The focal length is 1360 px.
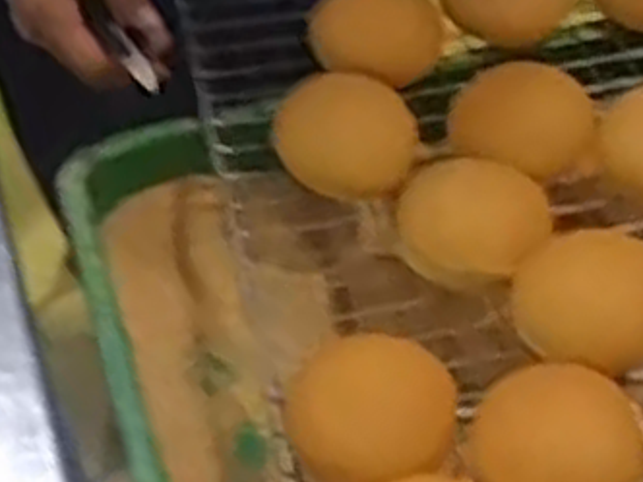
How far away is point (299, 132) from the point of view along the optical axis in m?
0.861

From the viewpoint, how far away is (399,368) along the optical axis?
705mm

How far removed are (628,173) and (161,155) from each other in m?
0.305

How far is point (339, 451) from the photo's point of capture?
2.286 ft

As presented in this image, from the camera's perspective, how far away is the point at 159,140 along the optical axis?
880 mm

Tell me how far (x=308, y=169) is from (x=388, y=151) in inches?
2.05

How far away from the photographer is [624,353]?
2.512ft

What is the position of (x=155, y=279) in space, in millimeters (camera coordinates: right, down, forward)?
(-108, 25, 897)

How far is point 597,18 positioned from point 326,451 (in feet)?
1.357

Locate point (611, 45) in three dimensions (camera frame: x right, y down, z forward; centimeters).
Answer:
(20.4, -13.8, 95.2)

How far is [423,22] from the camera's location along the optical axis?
929mm

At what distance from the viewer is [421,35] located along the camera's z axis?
3.049 ft

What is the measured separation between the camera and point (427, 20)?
3.046 ft

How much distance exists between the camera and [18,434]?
73.1 centimetres

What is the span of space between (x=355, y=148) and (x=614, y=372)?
21.8 centimetres

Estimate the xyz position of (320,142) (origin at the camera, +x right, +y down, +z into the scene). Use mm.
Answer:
(0, -62, 861)

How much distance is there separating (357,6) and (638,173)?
0.723ft
